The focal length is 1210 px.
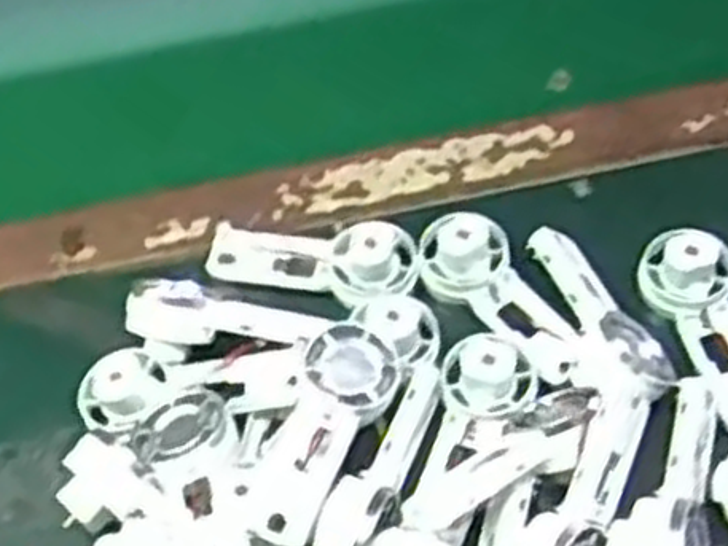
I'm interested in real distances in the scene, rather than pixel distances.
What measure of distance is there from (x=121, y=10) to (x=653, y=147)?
34.6 centimetres

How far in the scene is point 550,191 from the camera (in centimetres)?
56.1

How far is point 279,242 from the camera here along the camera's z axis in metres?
0.547

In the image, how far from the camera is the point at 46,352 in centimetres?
53.7

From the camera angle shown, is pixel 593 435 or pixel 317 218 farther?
pixel 317 218

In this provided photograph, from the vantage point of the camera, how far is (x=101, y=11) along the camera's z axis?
738mm

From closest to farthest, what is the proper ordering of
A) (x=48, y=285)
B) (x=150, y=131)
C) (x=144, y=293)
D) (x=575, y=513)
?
(x=575, y=513) → (x=144, y=293) → (x=48, y=285) → (x=150, y=131)

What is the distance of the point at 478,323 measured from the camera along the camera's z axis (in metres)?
0.521

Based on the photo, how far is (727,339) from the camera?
513 millimetres

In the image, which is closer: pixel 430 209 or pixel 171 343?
pixel 171 343

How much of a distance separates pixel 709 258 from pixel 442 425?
0.443 feet

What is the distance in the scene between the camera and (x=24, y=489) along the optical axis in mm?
501

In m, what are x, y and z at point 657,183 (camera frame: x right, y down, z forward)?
(0.137, -0.042, 0.559)

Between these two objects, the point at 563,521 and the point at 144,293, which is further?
the point at 144,293

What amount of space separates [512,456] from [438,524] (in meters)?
0.041

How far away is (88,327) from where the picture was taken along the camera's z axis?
1.760 ft

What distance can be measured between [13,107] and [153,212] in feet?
0.490

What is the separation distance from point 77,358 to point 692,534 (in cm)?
26.6

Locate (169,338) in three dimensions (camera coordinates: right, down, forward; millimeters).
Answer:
(-81, 27, 508)

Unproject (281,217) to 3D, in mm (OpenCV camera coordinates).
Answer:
(-39, -27, 576)

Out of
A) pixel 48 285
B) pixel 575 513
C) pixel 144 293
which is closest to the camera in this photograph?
pixel 575 513

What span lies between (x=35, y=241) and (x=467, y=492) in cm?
25.4

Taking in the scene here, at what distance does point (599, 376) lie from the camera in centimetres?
47.7
